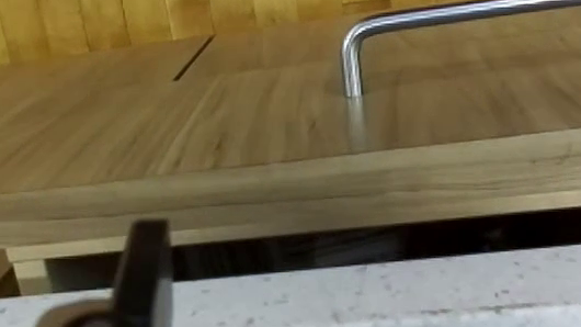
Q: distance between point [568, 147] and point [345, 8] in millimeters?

815 mm.

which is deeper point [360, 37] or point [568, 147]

Point [360, 37].

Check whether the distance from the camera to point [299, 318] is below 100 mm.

No.

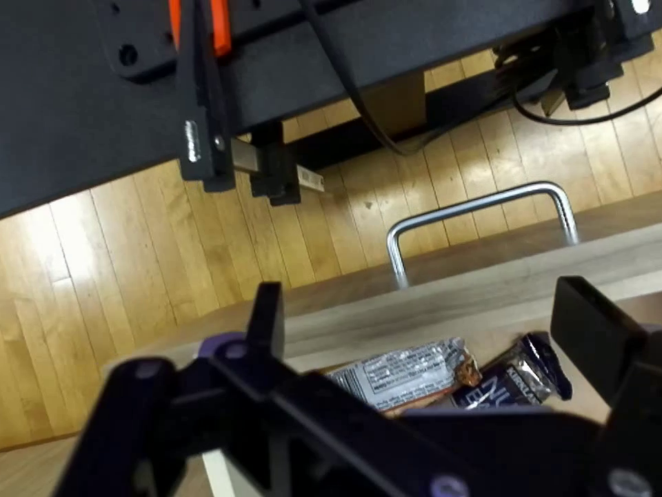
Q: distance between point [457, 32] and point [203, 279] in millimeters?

957 mm.

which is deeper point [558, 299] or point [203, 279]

Point [203, 279].

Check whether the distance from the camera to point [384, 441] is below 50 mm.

No.

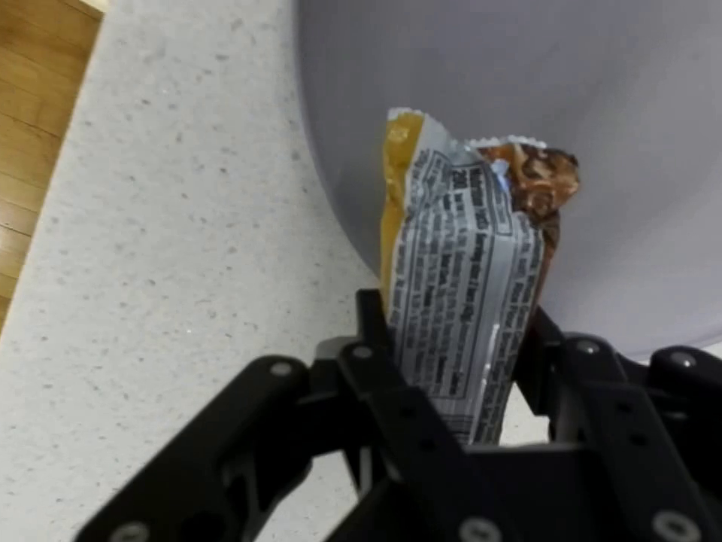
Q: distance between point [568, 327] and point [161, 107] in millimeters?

182 mm.

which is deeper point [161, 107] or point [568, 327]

Point [568, 327].

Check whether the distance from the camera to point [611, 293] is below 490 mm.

Yes.

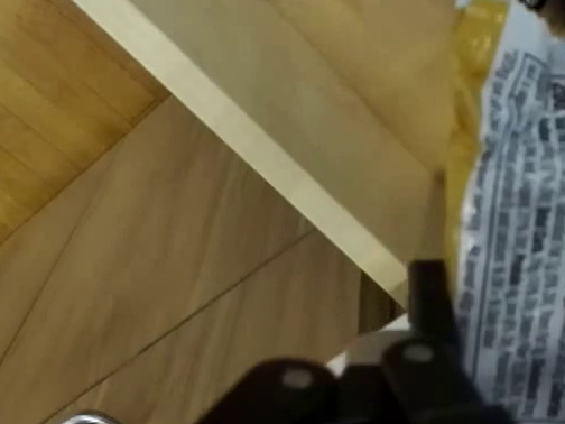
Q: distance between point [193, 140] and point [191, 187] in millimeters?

120 mm.

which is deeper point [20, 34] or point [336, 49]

Point [20, 34].

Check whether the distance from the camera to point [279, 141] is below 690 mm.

Yes.

